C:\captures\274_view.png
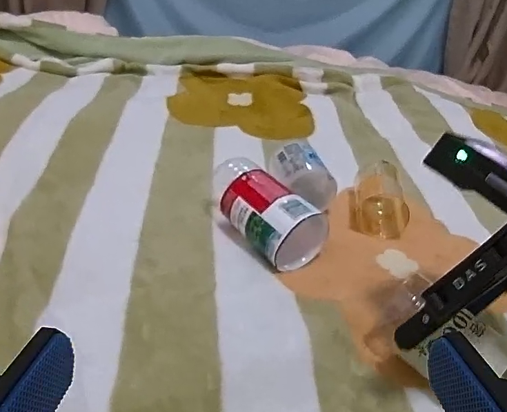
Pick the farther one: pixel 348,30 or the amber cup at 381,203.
Pixel 348,30
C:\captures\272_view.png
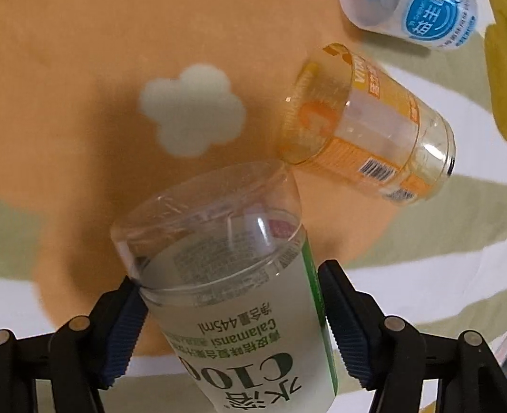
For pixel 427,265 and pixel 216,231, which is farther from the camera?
Pixel 427,265
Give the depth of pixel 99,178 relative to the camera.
12.3 cm
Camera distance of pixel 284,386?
8.6 cm
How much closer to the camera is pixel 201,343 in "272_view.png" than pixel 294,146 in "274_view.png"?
41.2 cm
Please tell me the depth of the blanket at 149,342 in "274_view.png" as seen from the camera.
30.5 cm
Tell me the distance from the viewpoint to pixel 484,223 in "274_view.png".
51.5 cm
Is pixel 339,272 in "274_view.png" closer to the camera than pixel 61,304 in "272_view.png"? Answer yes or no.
No
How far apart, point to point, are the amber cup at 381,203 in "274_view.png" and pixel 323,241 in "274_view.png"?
10.1 cm
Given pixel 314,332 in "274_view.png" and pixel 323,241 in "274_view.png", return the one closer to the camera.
Pixel 314,332 in "274_view.png"
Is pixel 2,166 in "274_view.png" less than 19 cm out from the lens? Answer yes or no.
No
